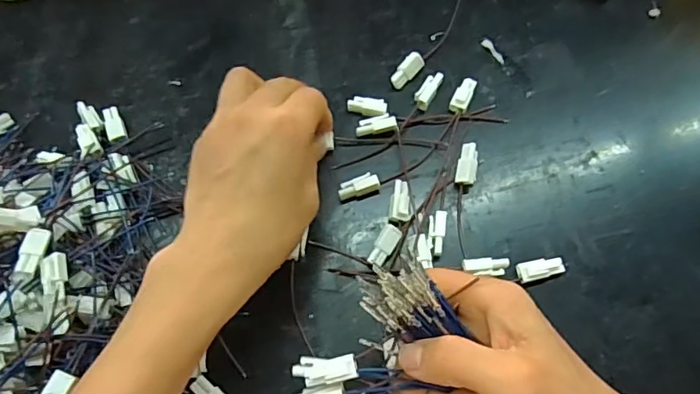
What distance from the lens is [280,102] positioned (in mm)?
271

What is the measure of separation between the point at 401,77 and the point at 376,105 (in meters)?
0.029

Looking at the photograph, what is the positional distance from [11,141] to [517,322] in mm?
324

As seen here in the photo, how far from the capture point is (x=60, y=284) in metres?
0.269

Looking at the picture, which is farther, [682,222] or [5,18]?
[5,18]

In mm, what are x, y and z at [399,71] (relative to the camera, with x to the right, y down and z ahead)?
(33, -82, 351)

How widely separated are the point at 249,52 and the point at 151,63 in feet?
0.228

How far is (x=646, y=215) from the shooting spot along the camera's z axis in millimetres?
317

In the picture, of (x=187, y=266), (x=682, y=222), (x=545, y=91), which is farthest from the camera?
(x=545, y=91)

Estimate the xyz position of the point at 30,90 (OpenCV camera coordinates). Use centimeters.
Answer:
(-22.2, -7.4, 37.2)

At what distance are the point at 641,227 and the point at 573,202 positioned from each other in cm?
4.1

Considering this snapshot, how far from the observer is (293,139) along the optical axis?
0.258 m

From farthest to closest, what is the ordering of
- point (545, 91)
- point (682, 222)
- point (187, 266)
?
point (545, 91) → point (682, 222) → point (187, 266)

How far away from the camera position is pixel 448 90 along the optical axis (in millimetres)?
353

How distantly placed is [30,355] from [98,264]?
6.0cm

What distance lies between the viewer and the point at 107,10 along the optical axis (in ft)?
1.318

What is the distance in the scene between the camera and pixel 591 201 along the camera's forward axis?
1.049 feet

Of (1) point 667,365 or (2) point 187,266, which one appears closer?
(2) point 187,266

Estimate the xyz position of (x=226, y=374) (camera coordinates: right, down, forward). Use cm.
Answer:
(-6.7, 9.6, 29.0)

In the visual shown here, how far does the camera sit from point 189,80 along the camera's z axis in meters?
0.369

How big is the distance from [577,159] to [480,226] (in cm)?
7.7

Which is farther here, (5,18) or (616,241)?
(5,18)

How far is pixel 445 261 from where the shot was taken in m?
0.313
